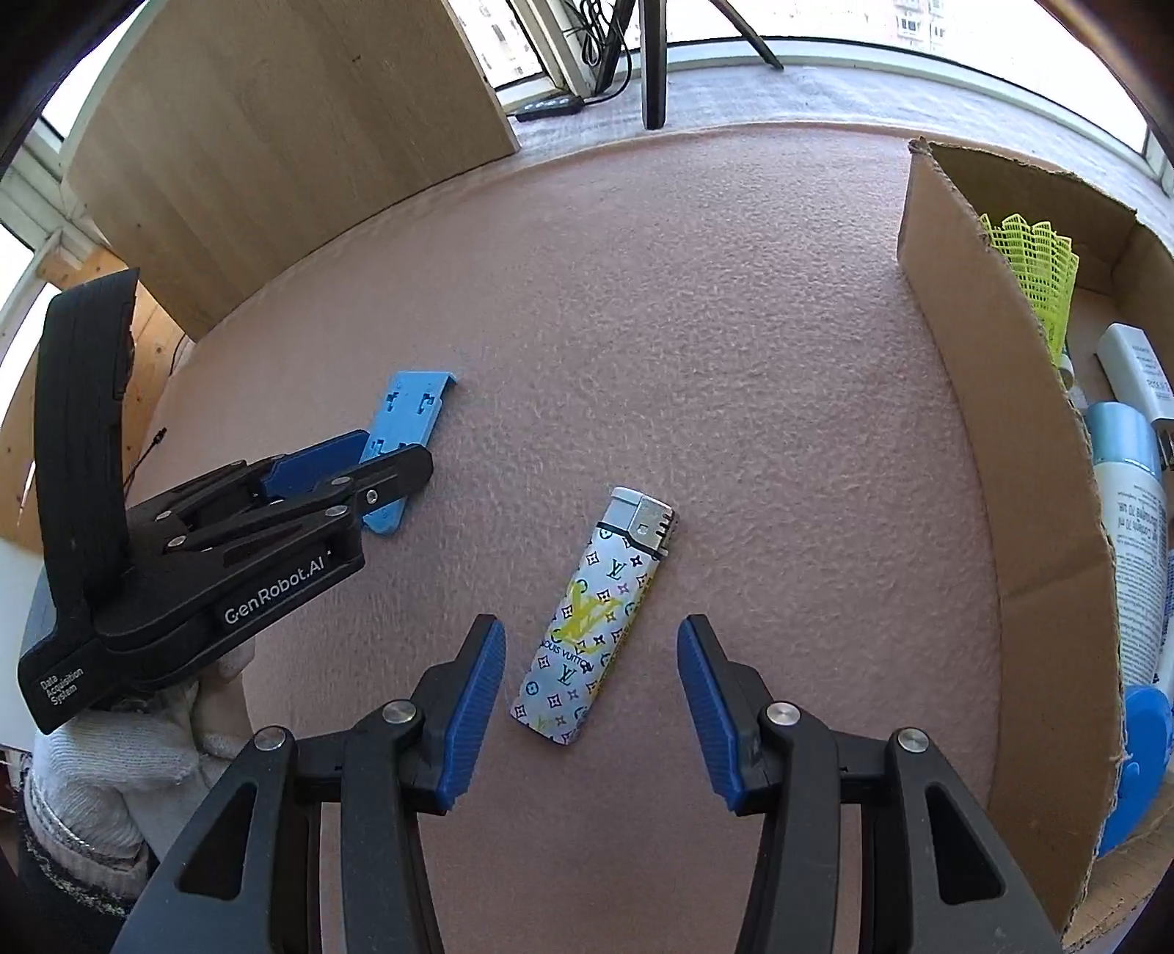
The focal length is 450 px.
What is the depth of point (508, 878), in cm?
12.1
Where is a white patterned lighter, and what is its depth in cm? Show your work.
Position in the image: (625, 551)
Opposite edges: (561, 599), (627, 631)
Apparent size = √((627 − 561)² + (631 − 599)²) = 73 px
Physical size ≈ 2.3 cm
Distance = focal length × physical size ÷ apparent size = 450 × 2.3 ÷ 73 = 14.2 cm
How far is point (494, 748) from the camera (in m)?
0.140
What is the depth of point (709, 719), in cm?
8.4
